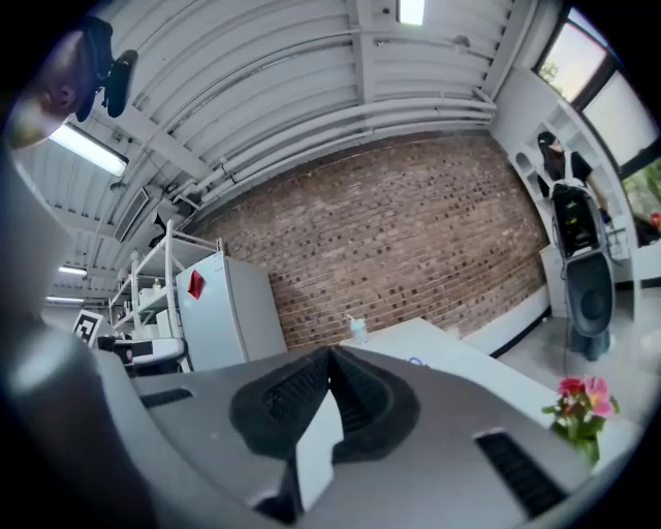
Q: What depth would a depth sensor at the camera report for point (201, 210), in inches? Answer in a sentence.
A: Point (201, 210) sits about 65.4 inches away.
Q: Point (318, 121) — depth, in inches? Tell me briefly.
A: 42.5 inches or so.
Q: Range to point (212, 256), in inches? Tell me briefly.
A: Depth: 32.3 inches.
